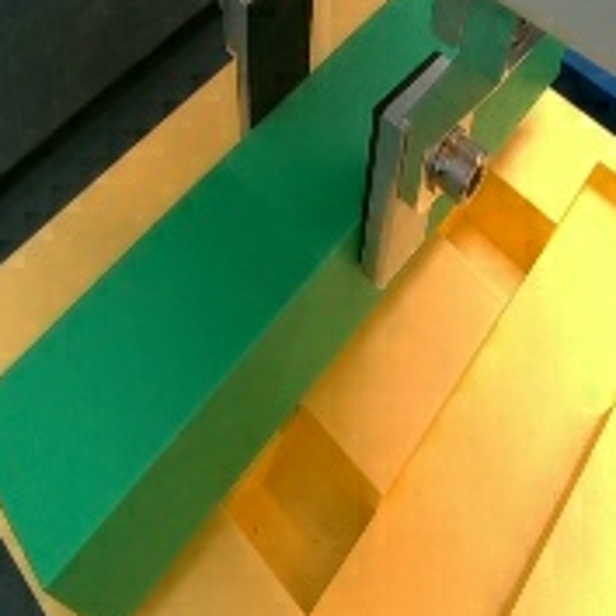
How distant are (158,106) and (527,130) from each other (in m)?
0.182

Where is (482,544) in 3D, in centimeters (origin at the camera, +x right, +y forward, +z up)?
(5.1, 16.2, -5.2)

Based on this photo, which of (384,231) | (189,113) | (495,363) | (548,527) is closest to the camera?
(384,231)

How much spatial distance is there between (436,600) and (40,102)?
24.1 cm

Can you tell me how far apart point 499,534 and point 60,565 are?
0.402 ft

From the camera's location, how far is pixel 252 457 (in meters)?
0.138

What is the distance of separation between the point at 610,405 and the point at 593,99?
130 mm

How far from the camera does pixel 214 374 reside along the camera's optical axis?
0.371 ft

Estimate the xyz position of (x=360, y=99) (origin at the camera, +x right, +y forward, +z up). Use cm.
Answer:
(1.4, 14.6, 4.2)

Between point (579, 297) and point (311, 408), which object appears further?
point (579, 297)

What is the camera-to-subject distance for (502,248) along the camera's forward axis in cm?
22.0

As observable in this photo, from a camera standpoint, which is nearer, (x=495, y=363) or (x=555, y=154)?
(x=495, y=363)

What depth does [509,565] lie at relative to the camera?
16.0 cm

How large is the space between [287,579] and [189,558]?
0.036 metres

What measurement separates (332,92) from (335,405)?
0.069 m

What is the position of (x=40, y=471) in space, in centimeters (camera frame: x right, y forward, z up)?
(-5.1, 10.3, -2.4)

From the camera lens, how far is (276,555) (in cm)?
17.3

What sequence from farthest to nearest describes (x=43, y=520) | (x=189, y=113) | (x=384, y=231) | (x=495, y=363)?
(x=189, y=113) > (x=495, y=363) > (x=384, y=231) > (x=43, y=520)

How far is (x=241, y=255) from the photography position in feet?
0.414

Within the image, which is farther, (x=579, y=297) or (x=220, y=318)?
(x=579, y=297)

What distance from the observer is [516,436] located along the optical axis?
0.578 feet

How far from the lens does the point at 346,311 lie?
14.4cm

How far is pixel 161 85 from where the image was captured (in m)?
0.291
